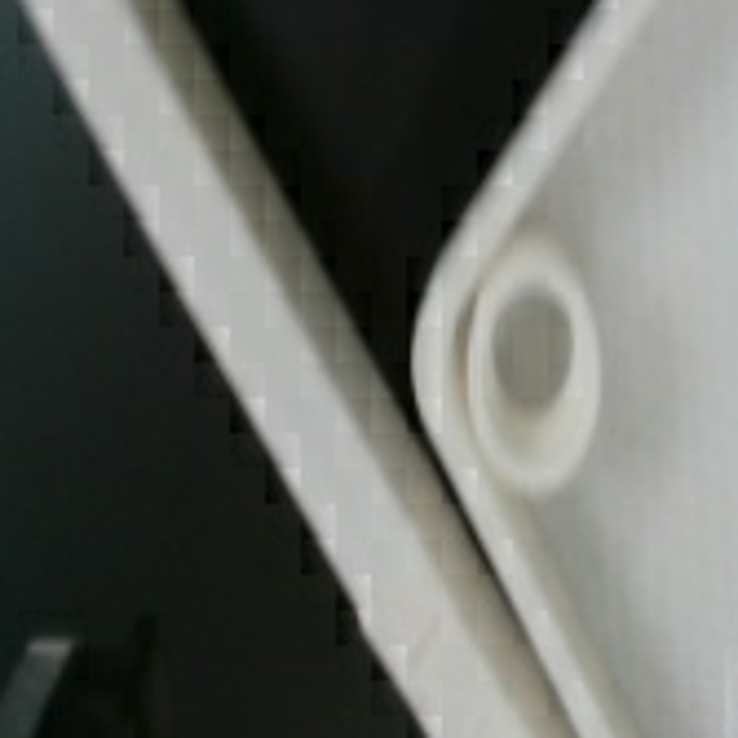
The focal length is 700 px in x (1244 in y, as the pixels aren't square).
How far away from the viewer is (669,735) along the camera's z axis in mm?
209

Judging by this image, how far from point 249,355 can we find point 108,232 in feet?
0.180

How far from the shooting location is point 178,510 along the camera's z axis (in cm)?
22.5

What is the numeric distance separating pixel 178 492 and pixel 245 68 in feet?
0.253

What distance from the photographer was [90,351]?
220mm

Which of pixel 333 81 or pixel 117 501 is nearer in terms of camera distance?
pixel 333 81

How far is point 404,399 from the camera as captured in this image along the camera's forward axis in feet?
0.686

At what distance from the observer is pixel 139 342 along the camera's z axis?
0.216 m

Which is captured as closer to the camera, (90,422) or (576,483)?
(576,483)

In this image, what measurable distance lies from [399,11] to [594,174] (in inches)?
2.37

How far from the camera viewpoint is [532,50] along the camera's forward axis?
0.620 feet

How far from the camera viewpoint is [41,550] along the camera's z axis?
0.771 ft

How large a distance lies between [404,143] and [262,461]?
0.070 meters

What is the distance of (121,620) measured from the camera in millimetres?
235

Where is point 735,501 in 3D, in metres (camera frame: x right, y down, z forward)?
(0.104, 0.021, 0.194)

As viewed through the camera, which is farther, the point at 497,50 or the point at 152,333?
the point at 152,333

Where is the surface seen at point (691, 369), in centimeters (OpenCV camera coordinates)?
(9.0, 0.0, 19.1)

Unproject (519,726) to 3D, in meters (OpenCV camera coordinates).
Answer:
(0.041, 0.055, 0.192)

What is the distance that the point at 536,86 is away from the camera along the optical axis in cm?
19.0

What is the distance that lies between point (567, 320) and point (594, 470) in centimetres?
2.8

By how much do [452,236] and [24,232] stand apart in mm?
128
